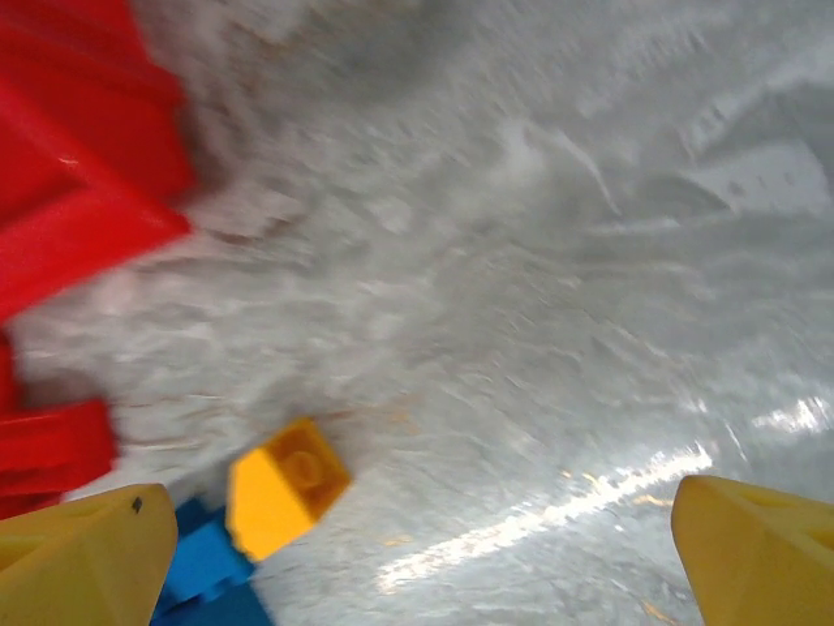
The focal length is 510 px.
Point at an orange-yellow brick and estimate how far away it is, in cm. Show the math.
Pixel: (288, 481)
Opposite edges: (253, 450), (306, 531)
Size in the image = √((306 - 253)² + (531 - 450)²) = 97 px
Physical size ≈ 3.1 cm
Depth = focal length · physical size / size in the image = 510 · 3.1 / 97 = 16.3 cm
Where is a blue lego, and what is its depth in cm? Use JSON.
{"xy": [239, 607], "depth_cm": 20.1}
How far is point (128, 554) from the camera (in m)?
0.08
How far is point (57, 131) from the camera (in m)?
0.13
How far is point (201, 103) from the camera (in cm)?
18.8
